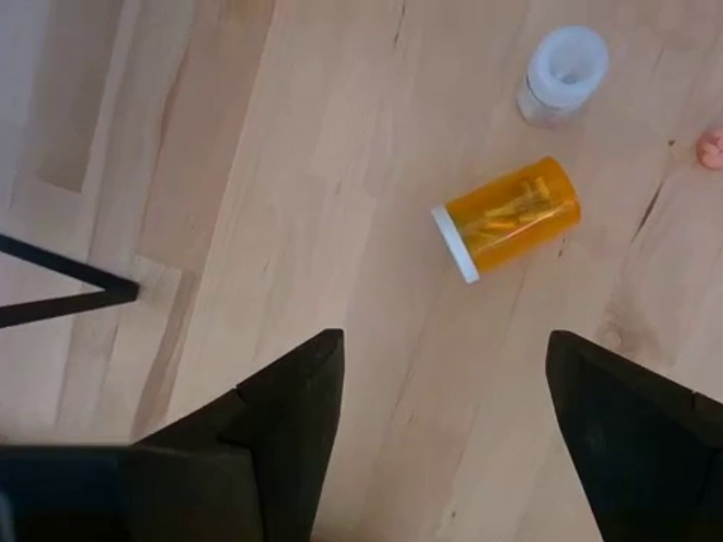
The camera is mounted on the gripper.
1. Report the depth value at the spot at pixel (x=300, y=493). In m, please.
From where the picture was taken, the spot at pixel (x=300, y=493) is about 0.081 m away.
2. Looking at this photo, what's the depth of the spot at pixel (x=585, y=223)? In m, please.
From the viewpoint of this photo, the spot at pixel (x=585, y=223) is 0.264 m away.
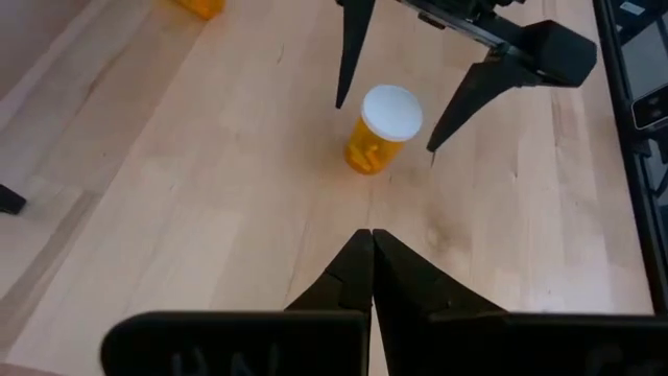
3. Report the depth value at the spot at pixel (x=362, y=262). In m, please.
From where the picture was taken, the spot at pixel (x=362, y=262) is about 0.081 m away.
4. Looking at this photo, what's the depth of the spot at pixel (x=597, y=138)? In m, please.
From the viewpoint of this photo, the spot at pixel (x=597, y=138) is 0.376 m away.
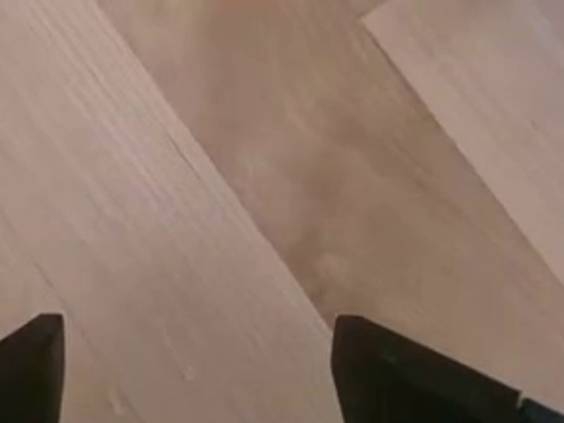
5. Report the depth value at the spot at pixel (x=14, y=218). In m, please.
From where the picture was taken, the spot at pixel (x=14, y=218) is about 0.134 m away.
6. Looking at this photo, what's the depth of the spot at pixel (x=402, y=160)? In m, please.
From the viewpoint of this photo, the spot at pixel (x=402, y=160) is 0.153 m away.
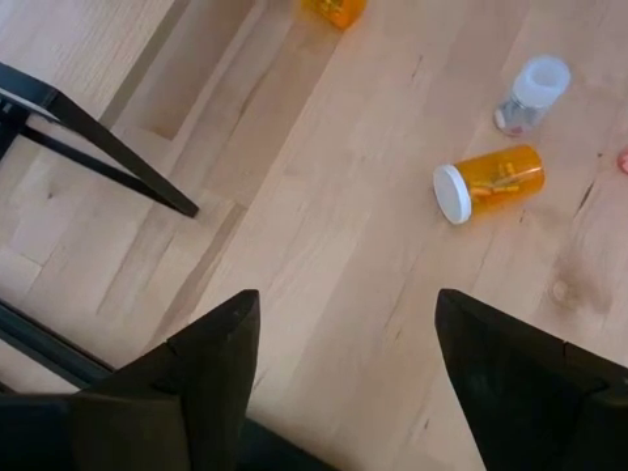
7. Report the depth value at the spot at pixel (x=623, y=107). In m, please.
From where the picture was taken, the spot at pixel (x=623, y=107) is about 0.345 m away.
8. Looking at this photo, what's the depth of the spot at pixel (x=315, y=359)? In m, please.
From the viewpoint of this photo, the spot at pixel (x=315, y=359) is 0.321 m away.
